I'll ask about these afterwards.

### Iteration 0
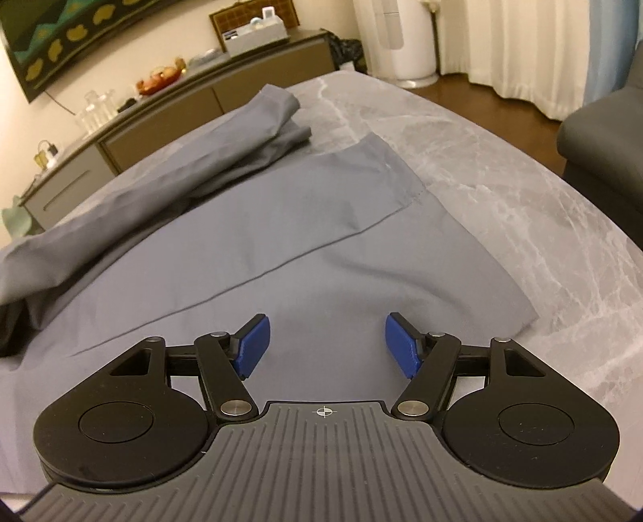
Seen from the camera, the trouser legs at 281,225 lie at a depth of 23.9 cm.

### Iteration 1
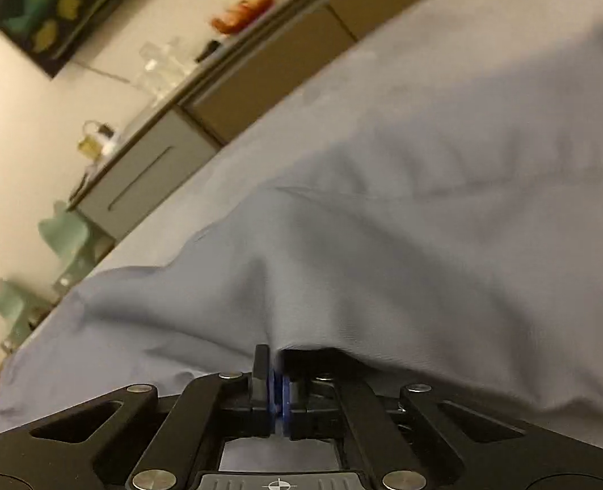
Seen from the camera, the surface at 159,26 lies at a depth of 143.3 cm.
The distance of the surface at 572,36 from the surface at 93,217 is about 165.0 cm.
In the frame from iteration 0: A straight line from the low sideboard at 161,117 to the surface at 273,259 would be 122.7 cm long.
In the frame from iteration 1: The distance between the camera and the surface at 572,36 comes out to 24.2 cm.

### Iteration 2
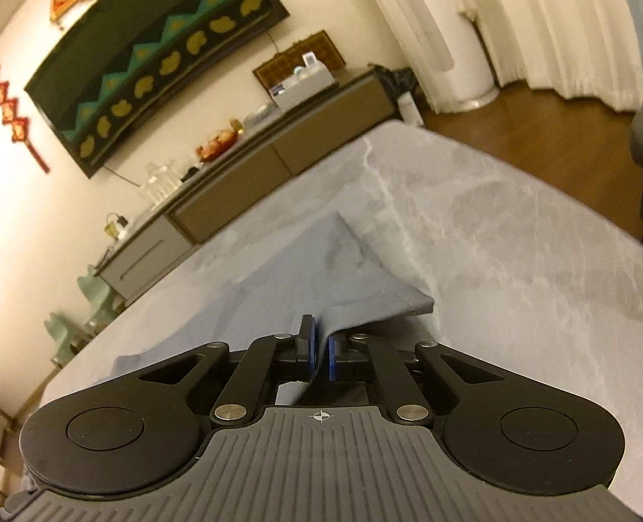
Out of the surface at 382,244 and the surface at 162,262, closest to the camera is the surface at 382,244.
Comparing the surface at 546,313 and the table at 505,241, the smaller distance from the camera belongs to the surface at 546,313.
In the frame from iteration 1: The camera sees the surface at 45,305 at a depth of 219.6 cm.
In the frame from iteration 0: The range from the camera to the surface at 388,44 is 125.2 cm.
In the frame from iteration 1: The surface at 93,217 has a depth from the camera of 153.2 cm.
